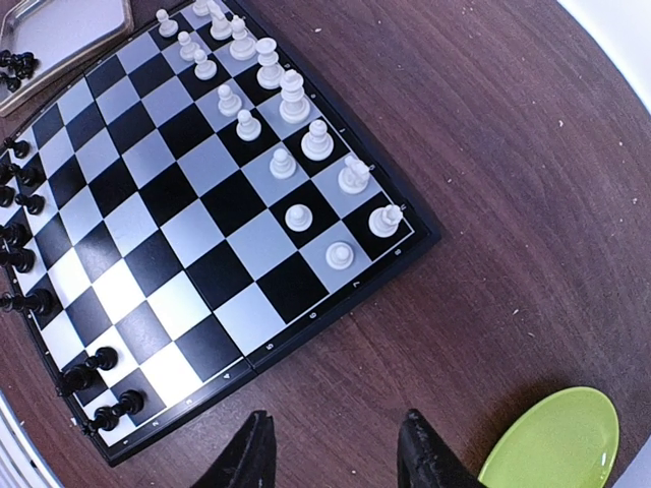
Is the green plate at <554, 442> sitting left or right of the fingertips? right
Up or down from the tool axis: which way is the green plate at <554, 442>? down
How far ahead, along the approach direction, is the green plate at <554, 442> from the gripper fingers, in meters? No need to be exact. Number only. 0.06
